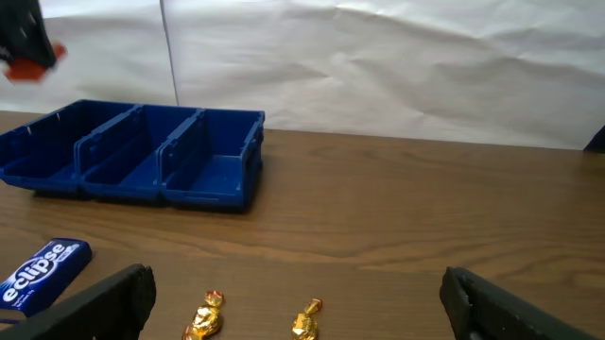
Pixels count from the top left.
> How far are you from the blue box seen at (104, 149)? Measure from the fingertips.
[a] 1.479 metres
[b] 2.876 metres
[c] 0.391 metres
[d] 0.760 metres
[c]
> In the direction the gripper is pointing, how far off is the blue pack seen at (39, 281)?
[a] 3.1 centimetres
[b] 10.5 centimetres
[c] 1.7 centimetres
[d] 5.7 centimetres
[b]
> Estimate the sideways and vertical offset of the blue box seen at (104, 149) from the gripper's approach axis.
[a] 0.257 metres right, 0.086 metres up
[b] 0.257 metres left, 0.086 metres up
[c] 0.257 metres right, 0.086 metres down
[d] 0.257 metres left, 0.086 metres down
[d]
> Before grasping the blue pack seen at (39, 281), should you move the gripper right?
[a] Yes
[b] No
[b]
